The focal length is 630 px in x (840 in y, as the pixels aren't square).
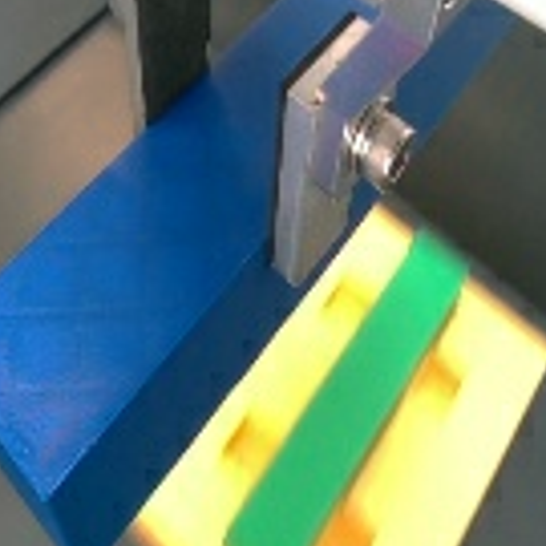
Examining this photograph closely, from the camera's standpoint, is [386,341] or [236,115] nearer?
[236,115]

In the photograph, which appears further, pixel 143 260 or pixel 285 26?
pixel 285 26

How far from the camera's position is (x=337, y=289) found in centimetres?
44.3

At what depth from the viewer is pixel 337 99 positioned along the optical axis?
0.106 metres

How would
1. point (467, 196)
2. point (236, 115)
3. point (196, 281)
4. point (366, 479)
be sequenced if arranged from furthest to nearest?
point (467, 196)
point (366, 479)
point (236, 115)
point (196, 281)

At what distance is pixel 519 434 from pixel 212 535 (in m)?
0.234

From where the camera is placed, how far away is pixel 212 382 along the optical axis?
0.452ft

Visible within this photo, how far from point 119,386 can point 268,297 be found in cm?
4.1

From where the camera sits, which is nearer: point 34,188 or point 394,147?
point 394,147

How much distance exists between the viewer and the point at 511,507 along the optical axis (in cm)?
43.4

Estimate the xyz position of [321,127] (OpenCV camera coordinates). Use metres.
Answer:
(0.008, -0.018, 0.108)

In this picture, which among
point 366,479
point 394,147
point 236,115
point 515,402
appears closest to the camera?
point 394,147

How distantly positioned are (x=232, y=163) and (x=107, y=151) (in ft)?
1.401

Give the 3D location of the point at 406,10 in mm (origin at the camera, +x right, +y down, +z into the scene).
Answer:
(21, -32, 106)

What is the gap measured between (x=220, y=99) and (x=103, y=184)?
33 mm

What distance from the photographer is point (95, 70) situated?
584mm

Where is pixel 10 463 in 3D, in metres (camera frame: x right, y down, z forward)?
(-0.051, 0.028, 0.116)

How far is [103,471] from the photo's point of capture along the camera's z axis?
0.380 feet

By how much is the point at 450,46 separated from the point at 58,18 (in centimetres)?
50.4

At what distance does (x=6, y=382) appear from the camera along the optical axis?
0.372ft

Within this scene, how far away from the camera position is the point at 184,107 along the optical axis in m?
0.148

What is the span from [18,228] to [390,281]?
296 mm

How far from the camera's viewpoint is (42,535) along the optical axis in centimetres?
39.1
